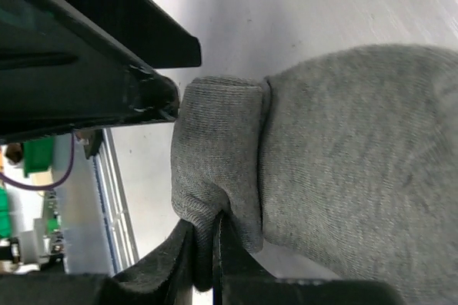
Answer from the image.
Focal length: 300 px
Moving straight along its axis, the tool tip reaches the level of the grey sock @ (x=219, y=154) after 9 millimetres.
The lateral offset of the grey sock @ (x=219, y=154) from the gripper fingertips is 6 millimetres to the right.
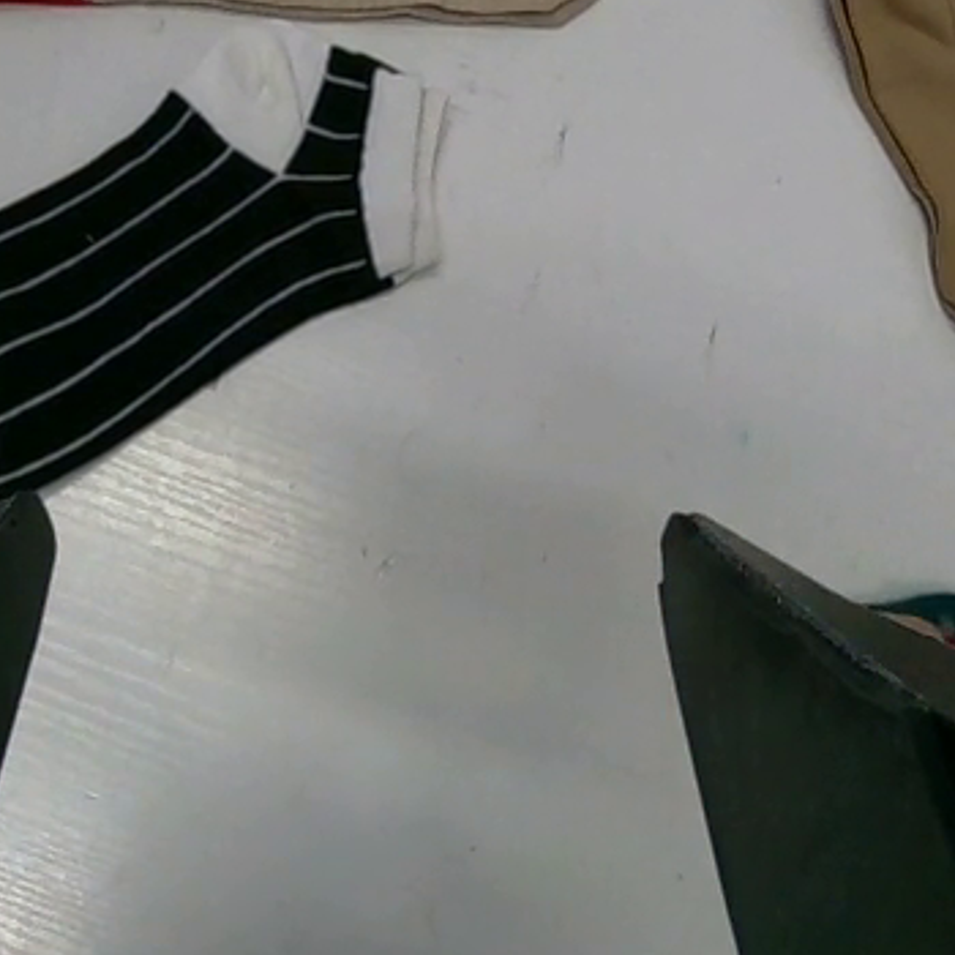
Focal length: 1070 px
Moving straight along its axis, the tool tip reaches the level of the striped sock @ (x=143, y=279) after 157 millimetres.
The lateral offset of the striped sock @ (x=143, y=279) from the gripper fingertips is 74 millimetres to the left.
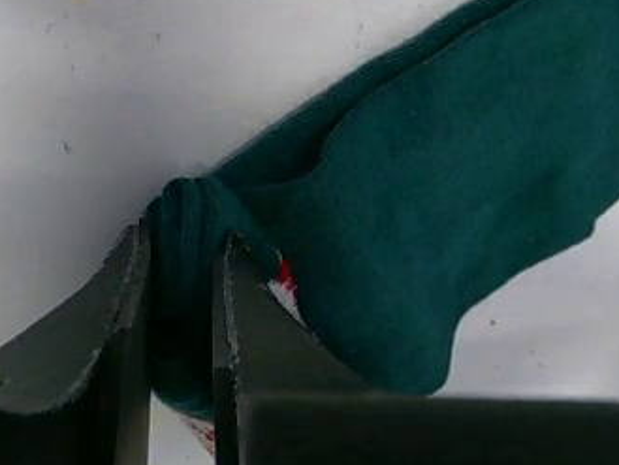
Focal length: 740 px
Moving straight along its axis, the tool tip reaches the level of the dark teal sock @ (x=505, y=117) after 43 millimetres.
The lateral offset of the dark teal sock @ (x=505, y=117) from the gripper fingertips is 76 millimetres to the right.
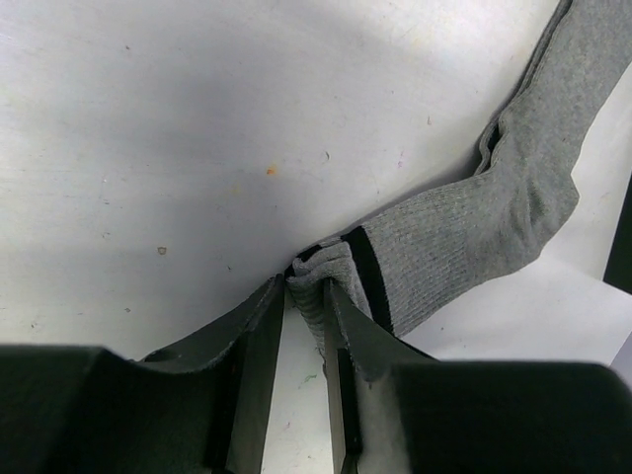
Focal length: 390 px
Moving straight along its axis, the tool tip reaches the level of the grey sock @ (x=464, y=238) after 41 millimetres.
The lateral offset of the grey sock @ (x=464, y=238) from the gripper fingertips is 79 millimetres to the right.
